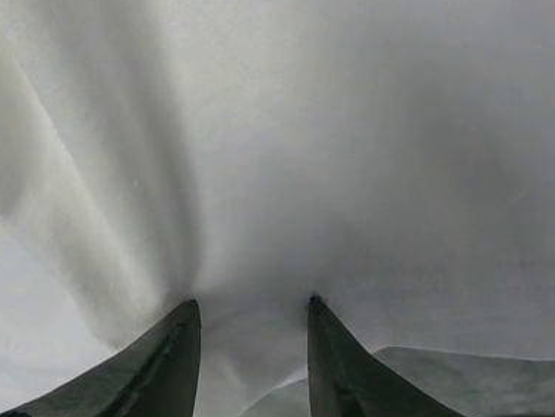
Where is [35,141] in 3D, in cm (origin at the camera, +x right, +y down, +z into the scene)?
(-5.3, -1.5, 12.6)

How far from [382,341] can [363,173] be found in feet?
0.188

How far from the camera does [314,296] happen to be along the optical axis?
0.147 metres

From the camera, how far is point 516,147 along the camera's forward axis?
114 mm

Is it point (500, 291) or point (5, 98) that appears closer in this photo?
point (5, 98)

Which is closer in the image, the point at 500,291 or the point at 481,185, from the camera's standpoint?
the point at 481,185

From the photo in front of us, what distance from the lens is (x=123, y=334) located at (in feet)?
0.533

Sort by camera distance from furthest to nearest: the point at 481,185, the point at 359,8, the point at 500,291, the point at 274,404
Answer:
the point at 274,404, the point at 500,291, the point at 481,185, the point at 359,8

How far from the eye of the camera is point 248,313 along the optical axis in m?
0.154

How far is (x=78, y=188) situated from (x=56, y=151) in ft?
0.033

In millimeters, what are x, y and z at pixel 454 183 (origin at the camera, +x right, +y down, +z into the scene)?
(37, -5, 121)

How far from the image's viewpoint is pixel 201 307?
155 millimetres

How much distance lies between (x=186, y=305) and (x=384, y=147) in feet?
0.206

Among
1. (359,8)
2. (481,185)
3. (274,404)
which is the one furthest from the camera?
(274,404)

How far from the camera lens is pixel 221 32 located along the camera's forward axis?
10.6 centimetres

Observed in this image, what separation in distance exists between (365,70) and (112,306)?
0.308 ft

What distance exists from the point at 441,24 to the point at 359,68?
1.6 centimetres

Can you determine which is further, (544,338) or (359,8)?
(544,338)

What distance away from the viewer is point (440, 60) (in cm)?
10.4

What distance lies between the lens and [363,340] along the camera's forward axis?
15.7 cm

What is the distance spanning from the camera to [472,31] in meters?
0.100

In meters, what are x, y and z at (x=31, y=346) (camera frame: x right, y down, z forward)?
(-0.075, 0.042, 0.172)

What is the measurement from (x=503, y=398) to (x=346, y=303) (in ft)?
0.207
